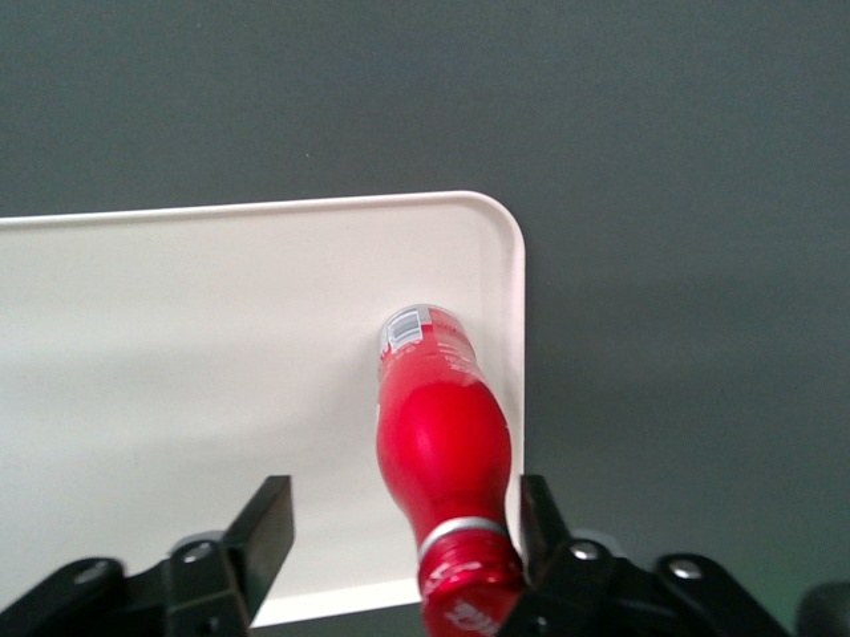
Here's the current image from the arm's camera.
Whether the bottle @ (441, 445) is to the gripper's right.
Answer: yes
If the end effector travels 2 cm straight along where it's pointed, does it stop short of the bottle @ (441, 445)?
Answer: no
